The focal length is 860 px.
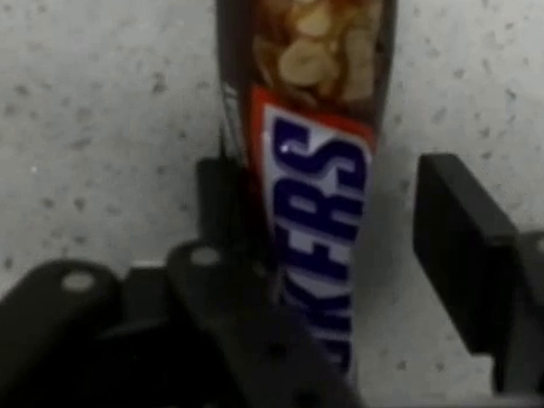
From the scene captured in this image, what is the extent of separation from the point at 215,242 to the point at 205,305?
21mm

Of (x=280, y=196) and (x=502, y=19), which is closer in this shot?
(x=280, y=196)

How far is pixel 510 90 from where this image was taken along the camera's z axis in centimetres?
18.3

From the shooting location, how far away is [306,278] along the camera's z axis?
0.496 ft

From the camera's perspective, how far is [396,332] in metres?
0.202

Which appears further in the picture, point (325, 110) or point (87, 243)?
point (87, 243)

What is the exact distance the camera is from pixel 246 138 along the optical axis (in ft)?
0.482

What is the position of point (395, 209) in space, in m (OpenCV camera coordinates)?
(0.026, 0.001, 0.188)

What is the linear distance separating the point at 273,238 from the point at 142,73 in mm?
40

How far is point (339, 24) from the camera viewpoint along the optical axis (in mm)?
136

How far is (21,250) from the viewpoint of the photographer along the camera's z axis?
167mm

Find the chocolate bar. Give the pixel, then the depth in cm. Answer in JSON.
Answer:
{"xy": [315, 24], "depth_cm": 13.5}

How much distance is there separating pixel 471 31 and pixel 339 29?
49 millimetres

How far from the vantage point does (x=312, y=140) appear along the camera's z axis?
5.63 inches

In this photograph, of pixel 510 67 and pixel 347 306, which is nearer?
pixel 347 306

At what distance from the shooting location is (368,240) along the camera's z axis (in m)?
0.190

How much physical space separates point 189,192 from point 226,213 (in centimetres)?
3.4

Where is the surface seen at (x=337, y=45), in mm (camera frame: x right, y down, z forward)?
(10, -25, 137)
